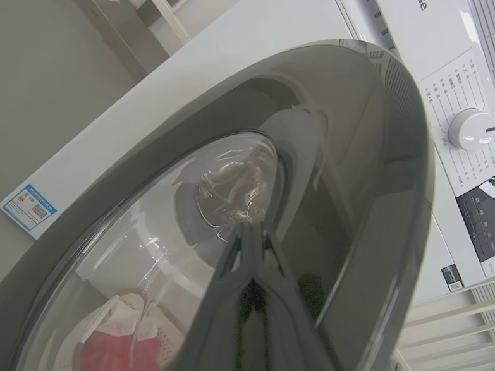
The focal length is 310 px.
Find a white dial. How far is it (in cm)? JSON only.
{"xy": [469, 128], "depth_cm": 39.2}
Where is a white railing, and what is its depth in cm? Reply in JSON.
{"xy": [480, 318], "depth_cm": 159.7}
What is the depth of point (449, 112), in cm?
40.0
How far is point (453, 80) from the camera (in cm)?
38.5
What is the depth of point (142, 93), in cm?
42.1
